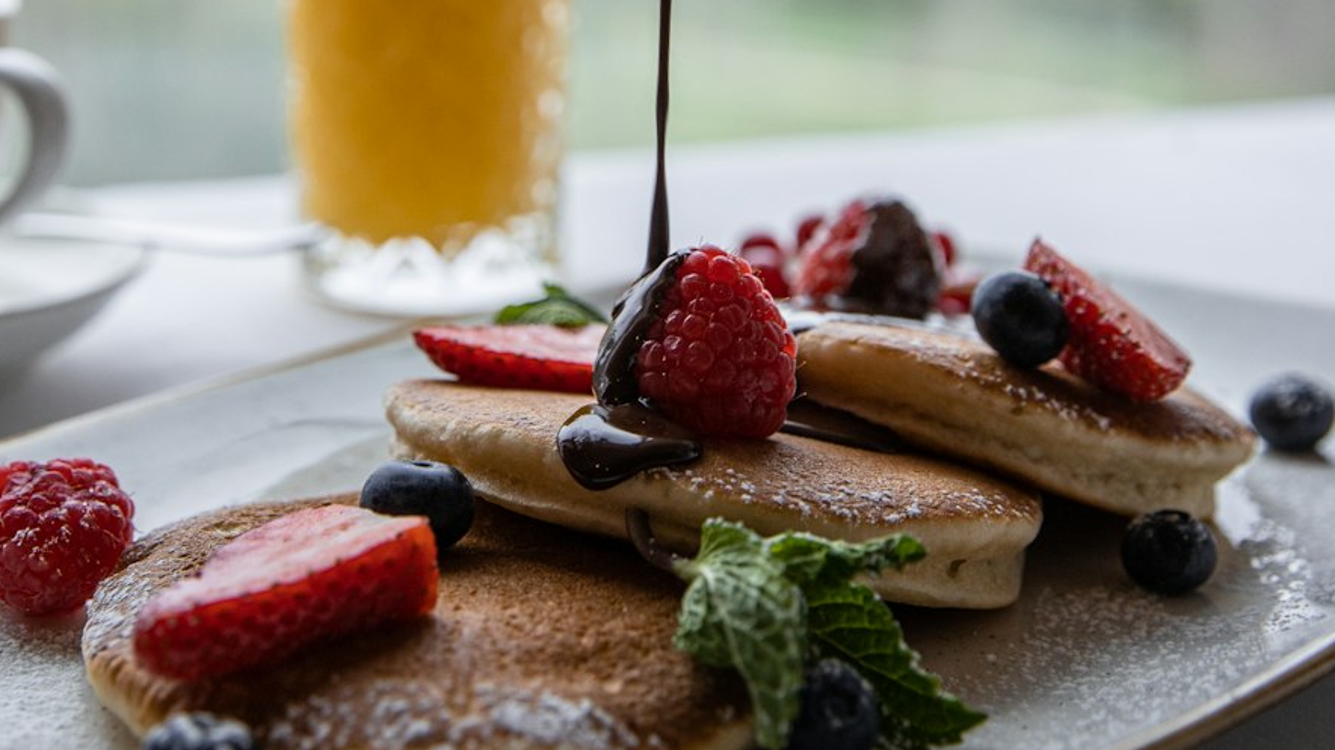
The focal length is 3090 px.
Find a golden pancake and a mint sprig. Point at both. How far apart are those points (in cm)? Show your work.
Golden pancake: at (455, 681), depth ≈ 37.8 cm
Mint sprig: at (805, 627), depth ≈ 38.9 cm
Gap across the image ≈ 4.4 cm
Depth gap = 38.9 - 37.8 = 1.1 cm
Distance = sqrt(gap across the image^2 + depth gap^2) = sqrt(4.4^2 + 1.1^2) = 4.5 cm
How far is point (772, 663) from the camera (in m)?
0.37
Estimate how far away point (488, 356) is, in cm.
47.3
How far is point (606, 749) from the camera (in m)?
0.37
